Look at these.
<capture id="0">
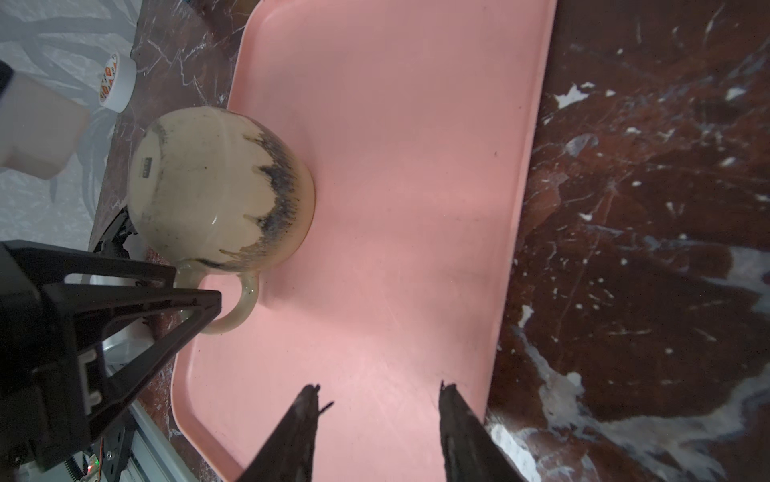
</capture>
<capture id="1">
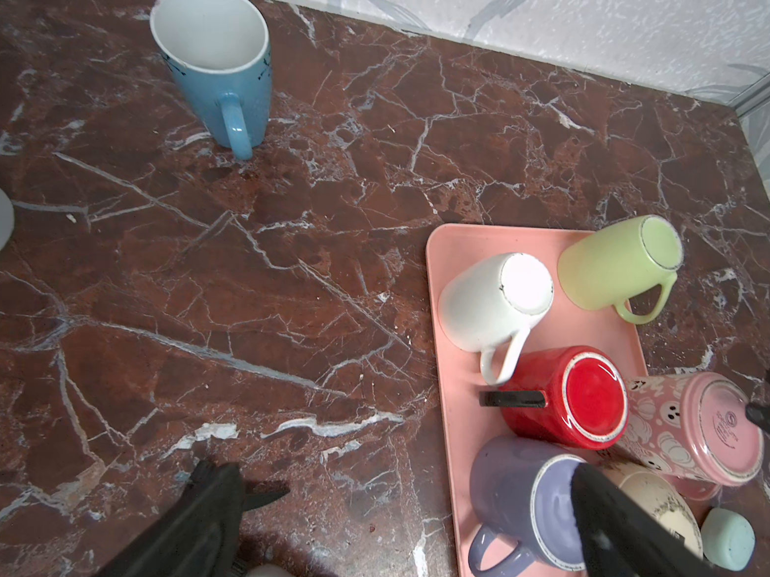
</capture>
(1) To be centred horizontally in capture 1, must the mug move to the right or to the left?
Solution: left
